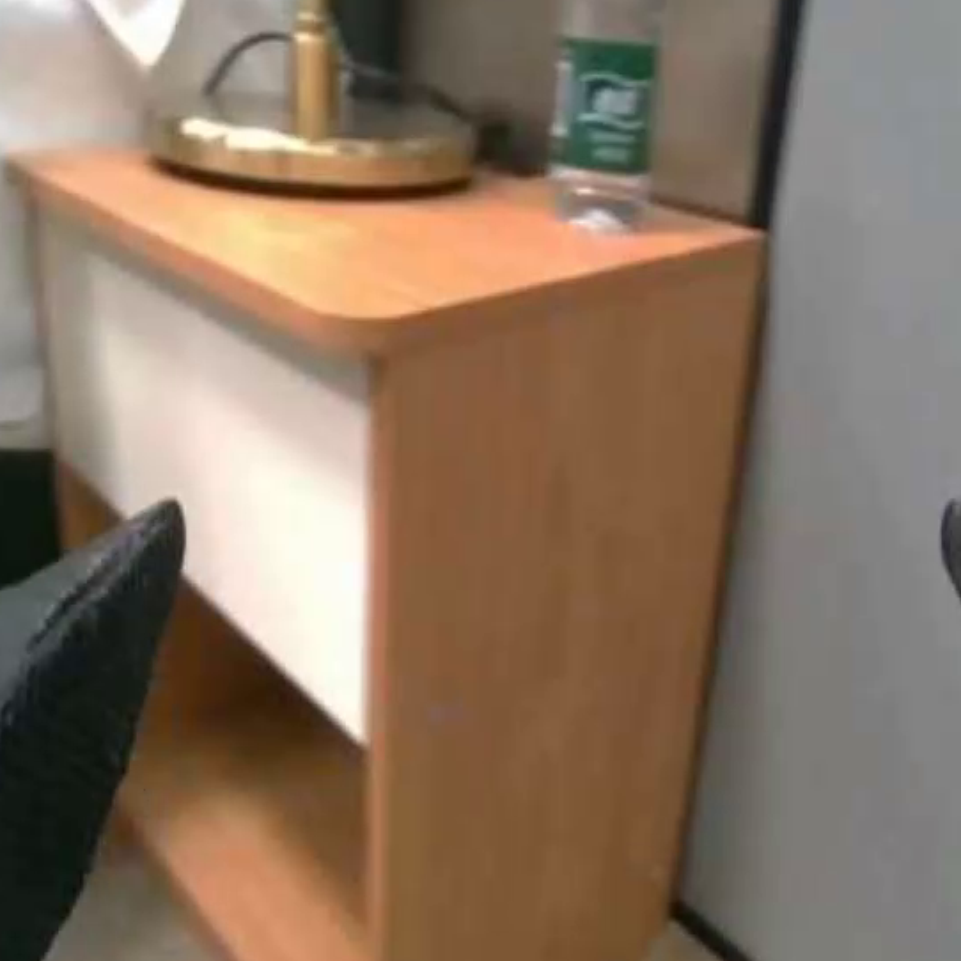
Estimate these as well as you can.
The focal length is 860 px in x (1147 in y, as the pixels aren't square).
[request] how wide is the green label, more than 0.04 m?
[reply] Yep.
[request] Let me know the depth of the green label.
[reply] 0.497 m.
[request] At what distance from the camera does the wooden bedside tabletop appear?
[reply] 0.432 m.
